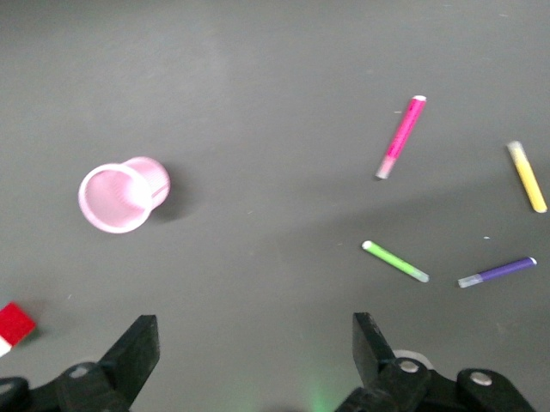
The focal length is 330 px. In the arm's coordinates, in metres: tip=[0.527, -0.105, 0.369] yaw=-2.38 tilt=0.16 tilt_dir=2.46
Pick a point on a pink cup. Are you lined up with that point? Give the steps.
Pink cup: pixel (123, 194)
Going straight down, the gripper lands at: (266, 190)
Offset right in the picture ≈ -0.222 m
Offset up in the picture ≈ 0.002 m
Picture right, in the arm's axes = (cos(yaw), sin(yaw)) = (cos(-2.38), sin(-2.38)) = (-0.724, -0.690)
Picture up, in the arm's axes = (-sin(yaw), cos(yaw)) = (0.690, -0.724)
Move = offset right × picture right + offset up × picture up = -0.222 × (-0.724, -0.690) + 0.002 × (0.690, -0.724) = (0.162, 0.152) m
Target = tip + move = (0.527, -0.105) + (0.162, 0.152) = (0.689, 0.047) m
Length of the move = √(0.162² + 0.152²) = 0.222 m
Lined up (within 0.02 m)? 0.222 ≥ 0.02, so no
